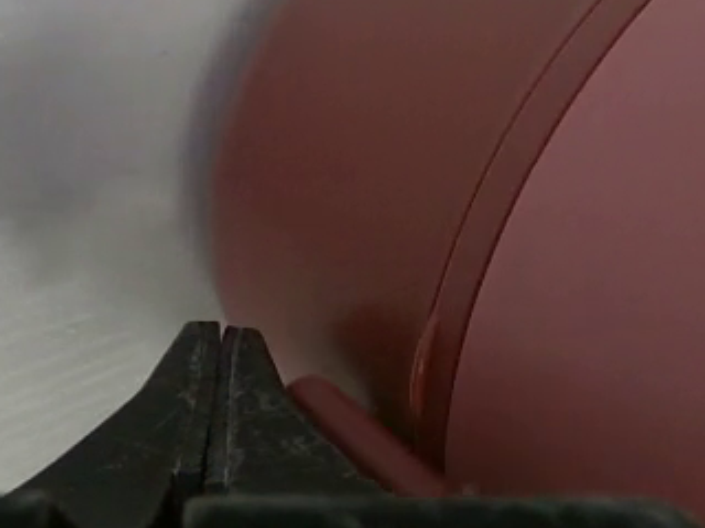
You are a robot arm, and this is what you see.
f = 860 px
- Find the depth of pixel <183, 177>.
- 19.1 cm
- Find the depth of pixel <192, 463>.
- 8.6 cm
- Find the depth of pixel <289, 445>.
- 9.1 cm
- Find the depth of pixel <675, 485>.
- 11.0 cm
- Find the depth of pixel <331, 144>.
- 15.5 cm
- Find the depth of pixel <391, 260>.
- 13.9 cm
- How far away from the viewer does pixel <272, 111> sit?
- 17.3 cm
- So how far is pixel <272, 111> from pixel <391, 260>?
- 5.1 cm
